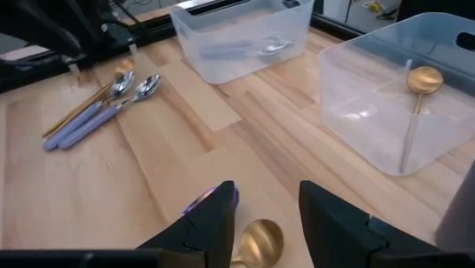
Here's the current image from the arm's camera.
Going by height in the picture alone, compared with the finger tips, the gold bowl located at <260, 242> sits lower.
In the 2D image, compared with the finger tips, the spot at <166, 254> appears lower.
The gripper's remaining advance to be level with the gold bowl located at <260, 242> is 8 cm.
